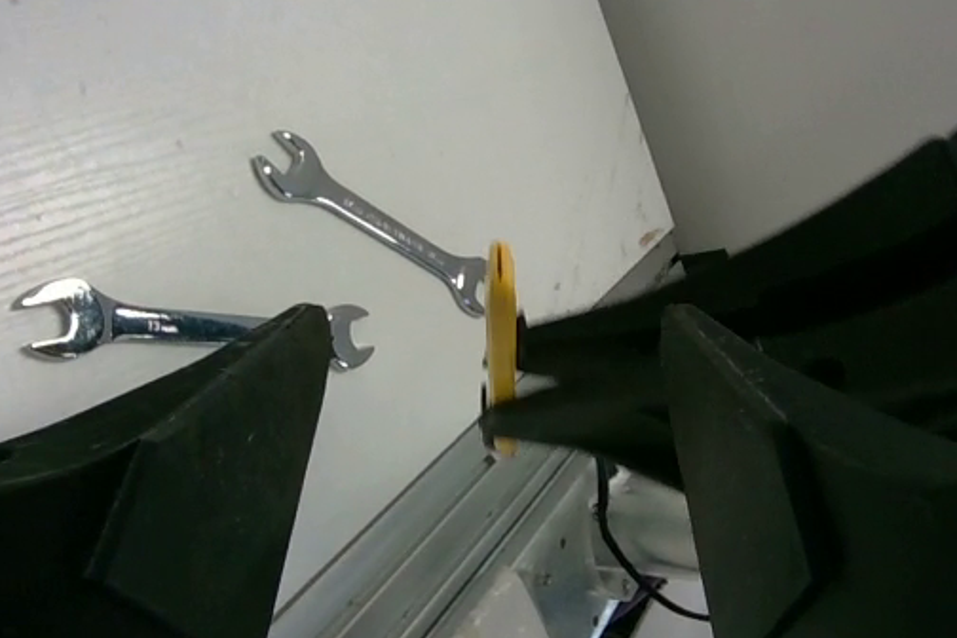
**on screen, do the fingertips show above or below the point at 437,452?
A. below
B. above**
B

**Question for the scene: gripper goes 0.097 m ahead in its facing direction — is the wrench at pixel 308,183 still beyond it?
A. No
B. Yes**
B

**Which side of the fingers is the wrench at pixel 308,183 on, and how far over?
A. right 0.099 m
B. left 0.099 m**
B

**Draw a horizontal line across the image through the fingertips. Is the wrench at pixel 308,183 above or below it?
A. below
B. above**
B

